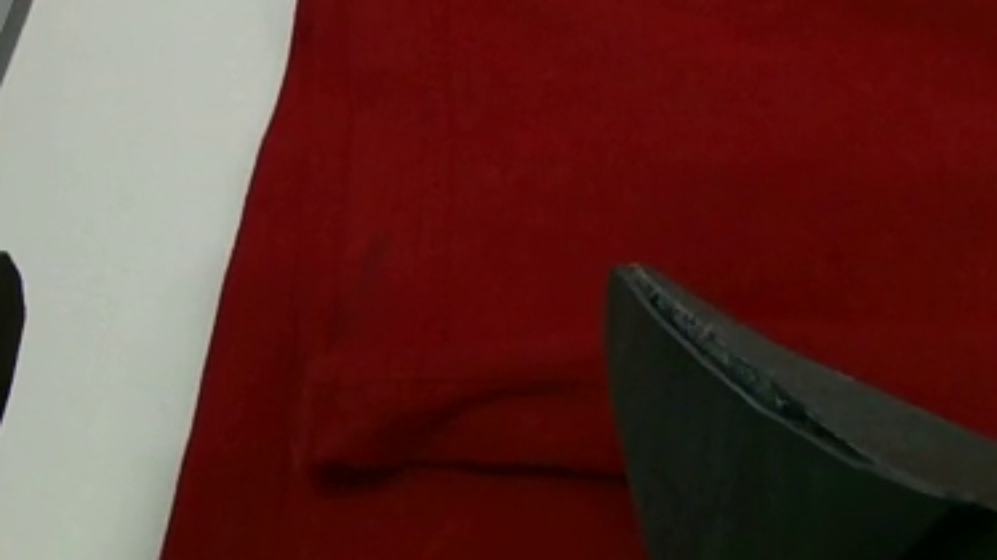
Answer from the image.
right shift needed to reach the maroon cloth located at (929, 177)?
Yes

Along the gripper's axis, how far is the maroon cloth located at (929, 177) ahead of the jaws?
64 millimeters

